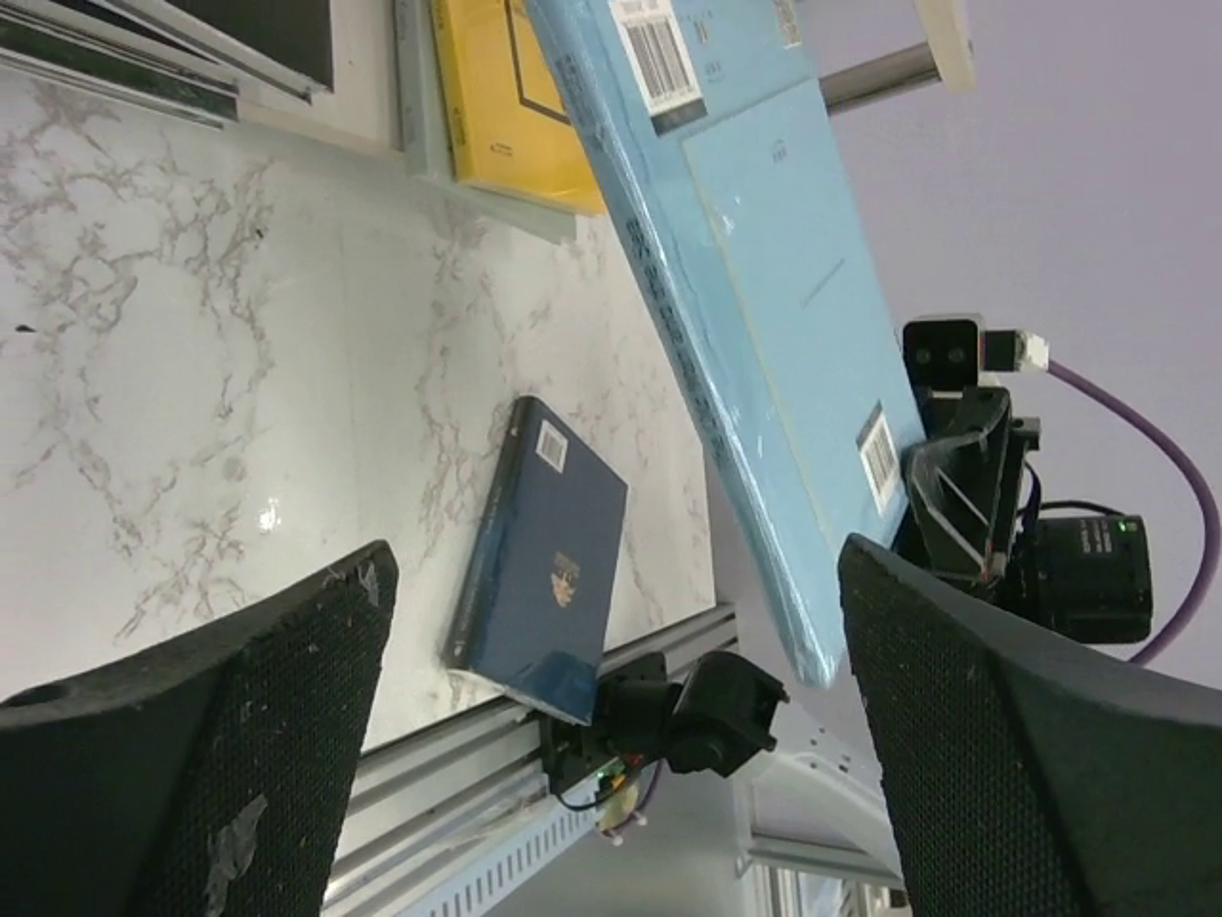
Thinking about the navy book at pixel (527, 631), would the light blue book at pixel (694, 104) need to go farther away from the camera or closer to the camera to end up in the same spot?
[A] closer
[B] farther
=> [B] farther
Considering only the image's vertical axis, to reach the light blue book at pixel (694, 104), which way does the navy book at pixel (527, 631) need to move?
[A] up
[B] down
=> [A] up
